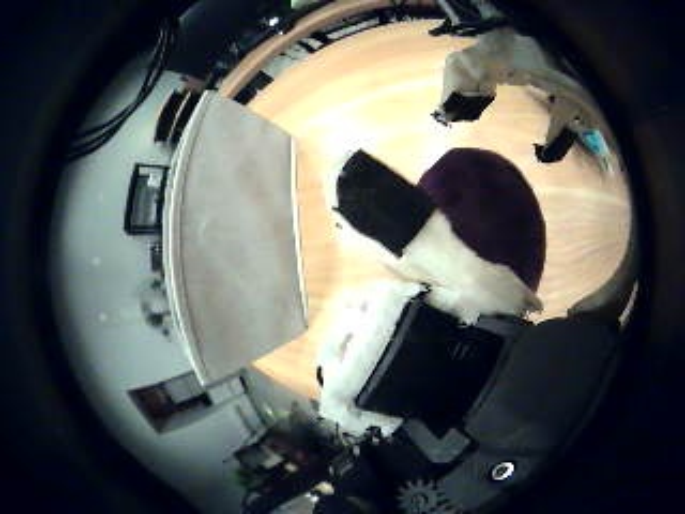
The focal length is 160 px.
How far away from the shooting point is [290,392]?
5.016ft

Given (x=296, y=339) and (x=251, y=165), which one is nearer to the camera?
(x=251, y=165)

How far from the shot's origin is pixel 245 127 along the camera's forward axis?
14.8 cm

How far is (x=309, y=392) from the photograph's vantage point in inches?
9.72

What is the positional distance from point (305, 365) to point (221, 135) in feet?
1.15

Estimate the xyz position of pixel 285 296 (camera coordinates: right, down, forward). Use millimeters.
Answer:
(-72, 55, 198)

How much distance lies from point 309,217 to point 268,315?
0.14 metres

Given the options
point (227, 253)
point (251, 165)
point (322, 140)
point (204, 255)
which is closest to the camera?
point (204, 255)

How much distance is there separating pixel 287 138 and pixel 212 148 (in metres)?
0.13

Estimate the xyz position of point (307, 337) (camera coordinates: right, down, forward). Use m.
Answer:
(-0.055, 0.131, 0.234)

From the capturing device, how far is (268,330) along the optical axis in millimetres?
169

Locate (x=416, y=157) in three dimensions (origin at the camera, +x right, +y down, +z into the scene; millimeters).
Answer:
(78, -101, 146)

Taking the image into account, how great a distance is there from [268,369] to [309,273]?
28.7cm

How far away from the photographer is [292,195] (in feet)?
0.73

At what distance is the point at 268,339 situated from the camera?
0.17 metres

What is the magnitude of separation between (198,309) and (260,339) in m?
0.08

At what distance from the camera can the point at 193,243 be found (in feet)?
0.35

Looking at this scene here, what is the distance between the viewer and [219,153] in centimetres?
12.5

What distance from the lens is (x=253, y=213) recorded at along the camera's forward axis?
166 millimetres

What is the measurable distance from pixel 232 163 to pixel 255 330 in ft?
0.60

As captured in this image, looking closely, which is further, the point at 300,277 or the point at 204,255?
the point at 300,277

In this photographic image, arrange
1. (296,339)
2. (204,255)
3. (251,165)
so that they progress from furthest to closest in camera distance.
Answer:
(296,339)
(251,165)
(204,255)

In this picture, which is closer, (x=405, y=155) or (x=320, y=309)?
(x=405, y=155)
